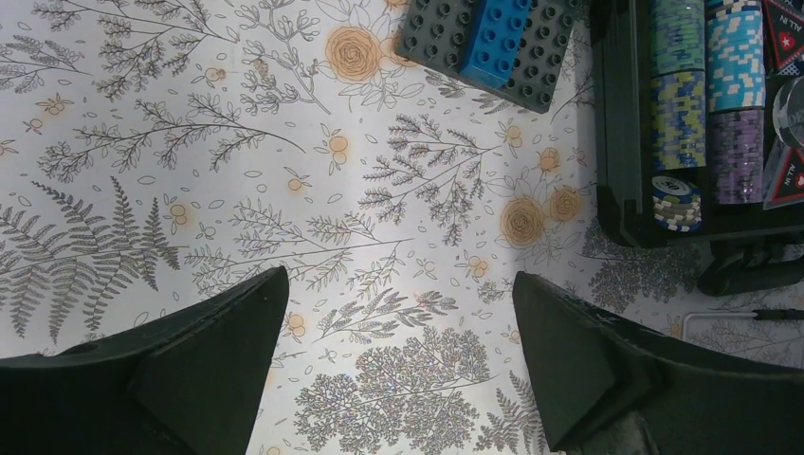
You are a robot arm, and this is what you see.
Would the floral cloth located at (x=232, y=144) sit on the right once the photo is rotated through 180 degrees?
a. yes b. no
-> a. yes
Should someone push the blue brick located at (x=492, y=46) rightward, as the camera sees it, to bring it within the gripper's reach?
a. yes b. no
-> b. no
